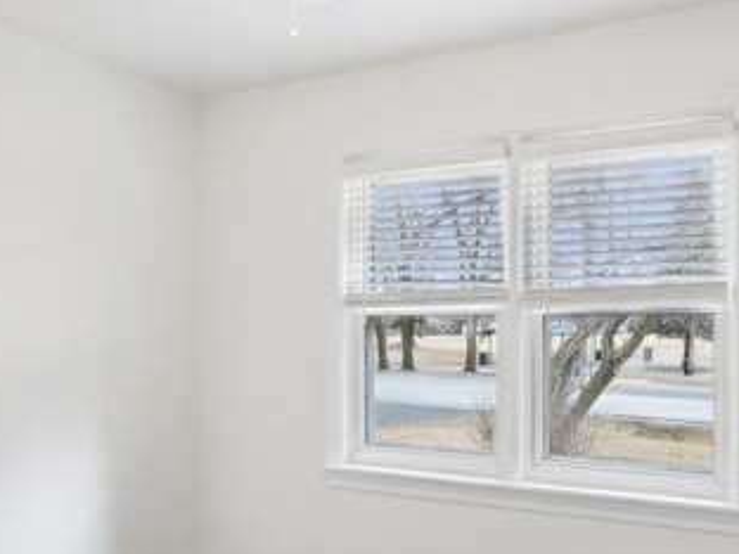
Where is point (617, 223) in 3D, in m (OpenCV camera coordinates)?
(0.96, -0.21, 2.55)

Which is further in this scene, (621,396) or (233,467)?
(233,467)

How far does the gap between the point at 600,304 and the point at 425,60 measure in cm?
132

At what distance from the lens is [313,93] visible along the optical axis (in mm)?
3407

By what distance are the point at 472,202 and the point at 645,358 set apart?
100cm

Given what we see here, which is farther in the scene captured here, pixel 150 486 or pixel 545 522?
pixel 150 486

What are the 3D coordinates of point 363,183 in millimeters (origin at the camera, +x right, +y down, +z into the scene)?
(-1, -425, 3278)

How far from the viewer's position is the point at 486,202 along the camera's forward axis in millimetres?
2926

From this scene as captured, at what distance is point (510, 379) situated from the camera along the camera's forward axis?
2.78 meters

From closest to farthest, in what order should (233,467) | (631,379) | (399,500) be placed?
(631,379), (399,500), (233,467)

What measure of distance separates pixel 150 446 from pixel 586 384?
6.89 feet

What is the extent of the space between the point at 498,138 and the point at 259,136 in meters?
1.29

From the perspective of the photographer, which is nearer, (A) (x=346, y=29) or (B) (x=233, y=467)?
(A) (x=346, y=29)

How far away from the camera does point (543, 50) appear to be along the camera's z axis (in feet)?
8.93

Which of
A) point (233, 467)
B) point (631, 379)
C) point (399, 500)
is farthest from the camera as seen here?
point (233, 467)

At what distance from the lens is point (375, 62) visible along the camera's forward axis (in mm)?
3163

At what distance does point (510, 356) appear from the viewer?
2787 mm

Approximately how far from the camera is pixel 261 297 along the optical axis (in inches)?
139

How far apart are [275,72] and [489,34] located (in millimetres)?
1078

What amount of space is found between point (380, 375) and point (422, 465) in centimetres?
48

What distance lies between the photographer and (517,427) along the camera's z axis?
2743mm

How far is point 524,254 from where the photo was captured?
278 centimetres

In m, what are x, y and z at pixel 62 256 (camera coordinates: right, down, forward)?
(-1.23, -0.07, 3.22)
